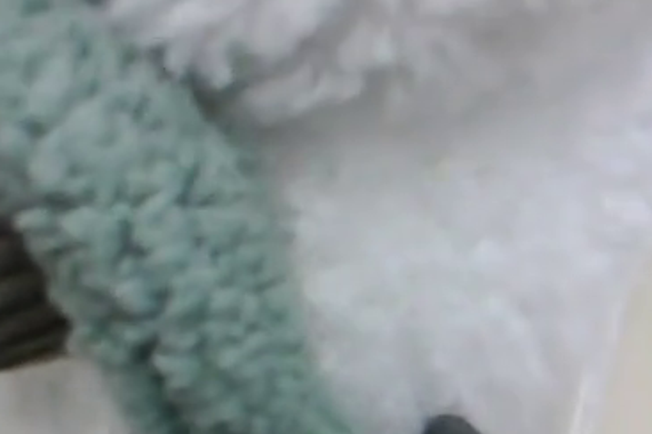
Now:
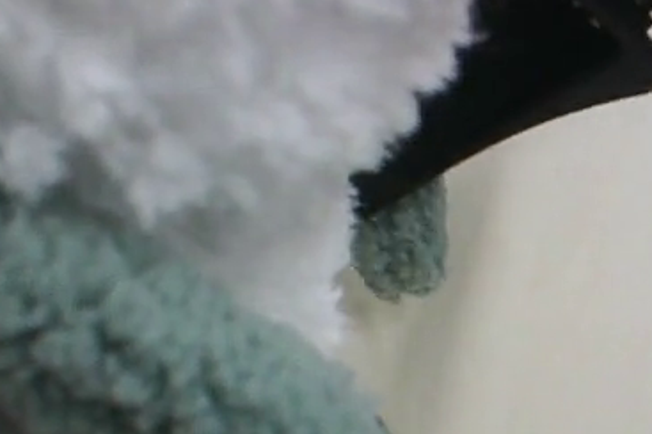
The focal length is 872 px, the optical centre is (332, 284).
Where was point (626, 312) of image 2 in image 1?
out of view
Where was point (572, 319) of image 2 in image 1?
out of view
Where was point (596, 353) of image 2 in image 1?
out of view
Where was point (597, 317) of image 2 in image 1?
out of view
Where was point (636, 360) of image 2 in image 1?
out of view
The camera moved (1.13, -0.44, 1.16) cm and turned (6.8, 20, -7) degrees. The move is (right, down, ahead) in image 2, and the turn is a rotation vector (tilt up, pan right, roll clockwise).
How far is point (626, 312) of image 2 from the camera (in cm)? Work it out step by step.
In image 1: out of view, so can't triangulate
Estimated depth: about 28.8 cm
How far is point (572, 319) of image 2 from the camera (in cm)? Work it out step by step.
In image 1: out of view, so can't triangulate
Estimated depth: about 27.6 cm
